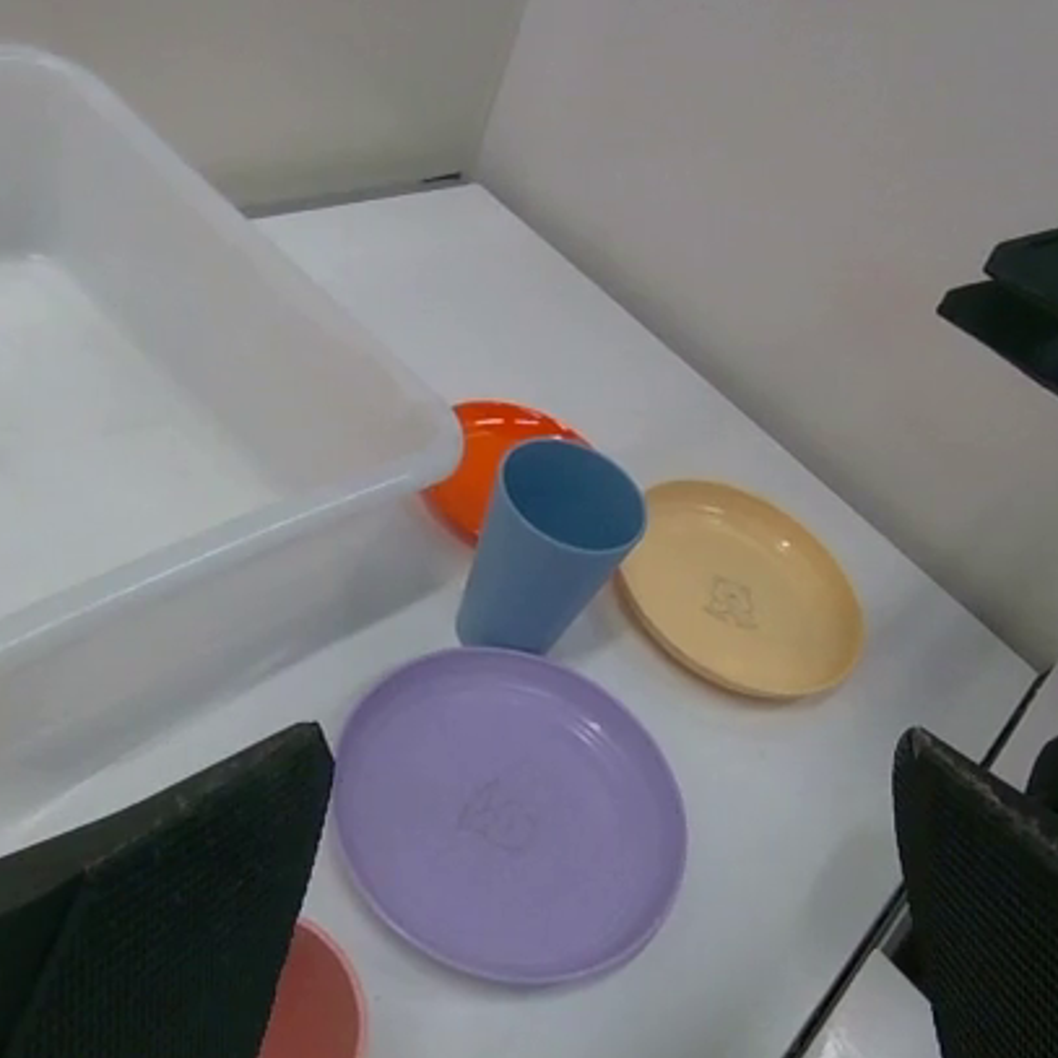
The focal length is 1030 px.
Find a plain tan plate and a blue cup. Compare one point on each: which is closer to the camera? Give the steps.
Plain tan plate: pixel (729, 578), depth: about 76.2 cm
Blue cup: pixel (567, 513), depth: about 60.4 cm
Compare the depths: 60.4 < 76.2
Answer: blue cup
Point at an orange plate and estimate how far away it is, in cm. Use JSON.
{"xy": [492, 422], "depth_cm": 75.0}
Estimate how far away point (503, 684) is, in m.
0.61
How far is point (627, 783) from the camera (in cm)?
60.9
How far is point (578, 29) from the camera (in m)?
0.89
